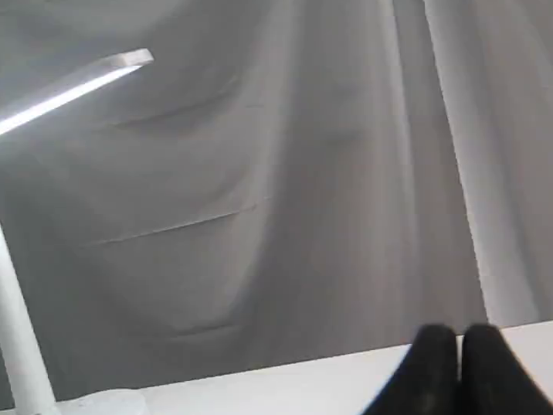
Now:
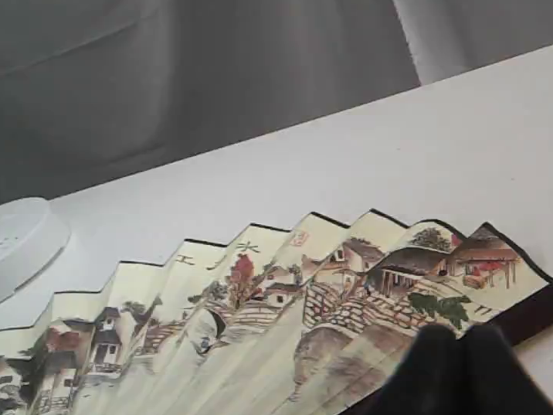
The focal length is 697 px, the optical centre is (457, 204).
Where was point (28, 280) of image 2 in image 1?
out of view
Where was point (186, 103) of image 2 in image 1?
[263, 288]
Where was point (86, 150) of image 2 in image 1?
[161, 319]
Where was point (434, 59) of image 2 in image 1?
[499, 277]
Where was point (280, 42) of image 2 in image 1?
[359, 245]
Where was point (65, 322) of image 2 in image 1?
out of view
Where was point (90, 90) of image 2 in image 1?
[180, 266]
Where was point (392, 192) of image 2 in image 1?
out of view
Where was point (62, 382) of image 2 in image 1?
out of view
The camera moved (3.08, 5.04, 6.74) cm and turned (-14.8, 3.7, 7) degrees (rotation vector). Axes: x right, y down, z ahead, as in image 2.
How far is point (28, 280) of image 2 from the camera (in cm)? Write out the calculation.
Same point in image 1: out of view, so can't triangulate
Depth by eye ≈ 60.2 cm
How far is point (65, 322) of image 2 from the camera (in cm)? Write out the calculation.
Same point in image 1: out of view, so can't triangulate
Depth by eye ≈ 50.8 cm
